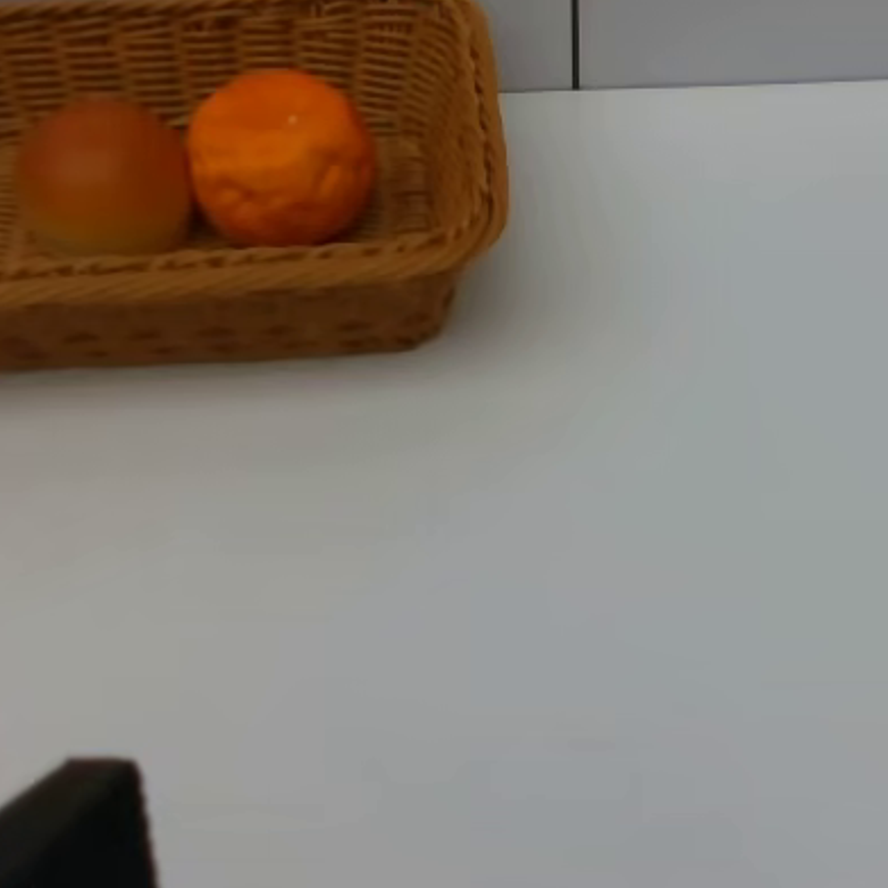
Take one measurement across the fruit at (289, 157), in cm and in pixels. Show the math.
True span ≈ 6.8 cm
Edge pixels: (191, 157), (373, 157)
Span in pixels = 373 - 191 = 182 px
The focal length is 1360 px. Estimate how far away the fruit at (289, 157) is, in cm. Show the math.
Depth = focal length × true span / span in pixels = 1360 × 6.8 / 182 = 50.8 cm
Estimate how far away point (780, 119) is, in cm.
63.6
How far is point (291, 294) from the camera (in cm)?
48.5
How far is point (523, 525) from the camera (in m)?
0.475
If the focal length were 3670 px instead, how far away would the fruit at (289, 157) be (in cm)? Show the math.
Depth = focal length × true span / span in pixels = 3670 × 6.8 / 182 = 137.1 cm
